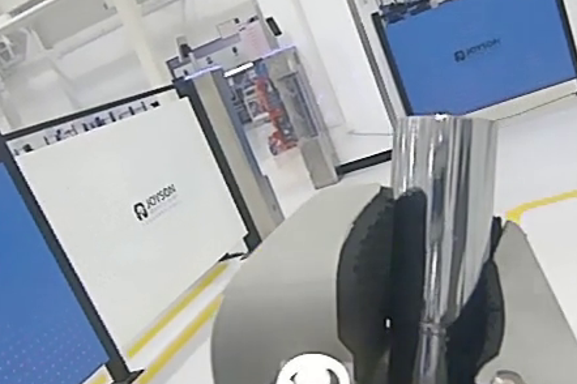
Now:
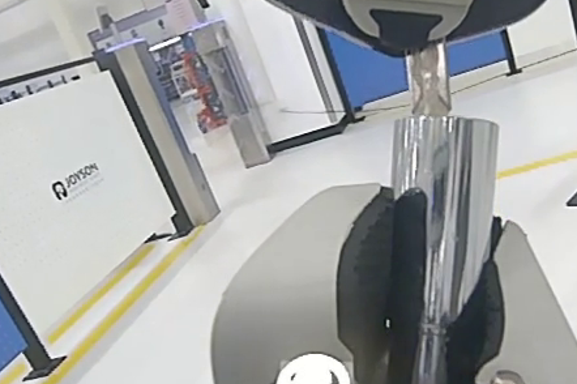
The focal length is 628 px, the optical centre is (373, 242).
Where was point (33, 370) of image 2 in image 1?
[113, 382]
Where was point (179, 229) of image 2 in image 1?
[250, 248]
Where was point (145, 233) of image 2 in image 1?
[219, 252]
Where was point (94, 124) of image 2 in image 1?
[173, 148]
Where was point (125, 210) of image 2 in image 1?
[201, 230]
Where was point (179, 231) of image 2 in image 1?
[249, 250]
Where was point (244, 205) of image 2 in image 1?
hidden
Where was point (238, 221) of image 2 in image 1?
hidden
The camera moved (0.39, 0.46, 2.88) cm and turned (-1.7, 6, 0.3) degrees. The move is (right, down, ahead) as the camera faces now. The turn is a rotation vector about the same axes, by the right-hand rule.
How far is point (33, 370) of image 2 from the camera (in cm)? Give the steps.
Match in image 1: (113, 382)
Lens distortion: too large to triangulate
Depth ≈ 261.3 cm
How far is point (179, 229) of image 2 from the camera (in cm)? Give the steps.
Match in image 1: (250, 248)
Lens distortion: small
Without the rotation = (250, 248) rotated by (1.7, -6, -0.3) degrees = (180, 230)
Shift in x = 180 − 179 = 1 px, too small to triangulate
Depth ≈ 396.1 cm
